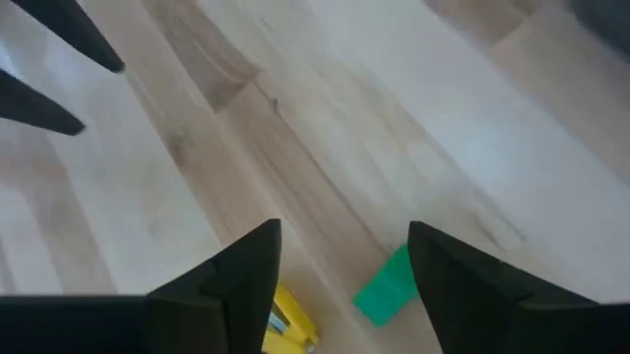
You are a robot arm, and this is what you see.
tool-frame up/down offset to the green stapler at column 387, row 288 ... down: 0.038m
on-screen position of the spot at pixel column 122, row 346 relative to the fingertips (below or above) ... below
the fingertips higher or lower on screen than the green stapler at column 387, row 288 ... higher
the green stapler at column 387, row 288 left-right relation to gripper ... right
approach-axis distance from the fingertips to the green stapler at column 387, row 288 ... 0.018m
